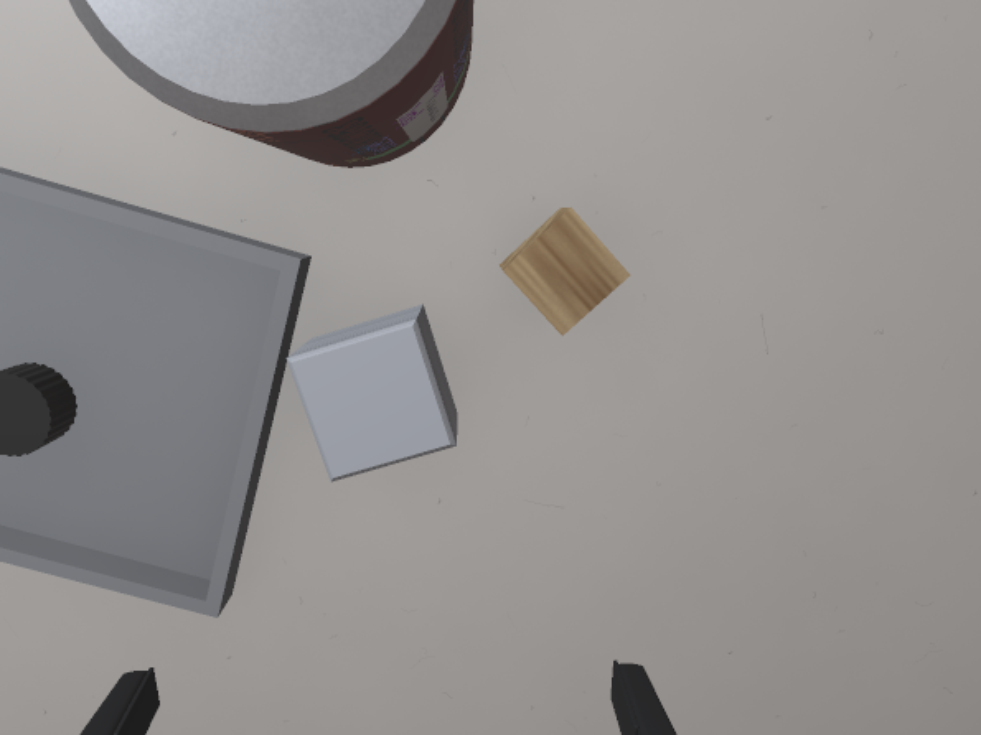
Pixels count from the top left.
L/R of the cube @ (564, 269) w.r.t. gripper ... right
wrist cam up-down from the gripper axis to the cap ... up: 0.9 inches
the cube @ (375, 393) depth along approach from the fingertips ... 3.0 inches
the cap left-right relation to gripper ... left
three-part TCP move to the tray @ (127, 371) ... left: 3.7 inches, then up: 1.2 inches, then forward: 4.5 inches
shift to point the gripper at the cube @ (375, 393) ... left: 0.3 inches, then up: 1.4 inches
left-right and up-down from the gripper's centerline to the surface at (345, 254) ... left: 0.8 inches, then up: 2.7 inches
